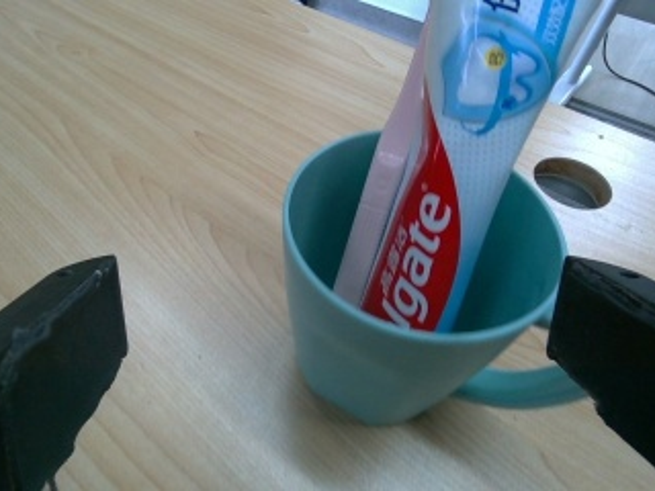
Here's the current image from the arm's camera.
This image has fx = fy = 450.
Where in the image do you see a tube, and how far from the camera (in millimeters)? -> x=445, y=185, 129 mm
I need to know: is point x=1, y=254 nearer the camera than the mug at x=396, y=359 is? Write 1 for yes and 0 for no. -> 0
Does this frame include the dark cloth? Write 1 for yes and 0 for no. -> 0
